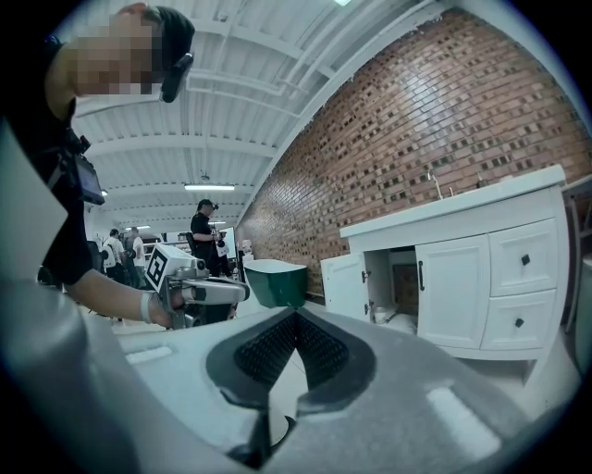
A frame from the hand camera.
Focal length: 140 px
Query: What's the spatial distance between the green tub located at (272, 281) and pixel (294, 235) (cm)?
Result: 80cm
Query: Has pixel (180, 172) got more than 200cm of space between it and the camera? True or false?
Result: true
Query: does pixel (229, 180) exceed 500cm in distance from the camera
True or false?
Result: false
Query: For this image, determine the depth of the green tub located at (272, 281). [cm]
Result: 172cm
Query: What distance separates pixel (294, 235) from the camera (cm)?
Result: 217cm
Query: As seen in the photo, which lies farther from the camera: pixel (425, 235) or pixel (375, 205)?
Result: pixel (375, 205)
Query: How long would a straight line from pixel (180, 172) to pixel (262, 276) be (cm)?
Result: 330cm
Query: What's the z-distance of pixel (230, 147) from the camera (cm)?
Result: 222cm
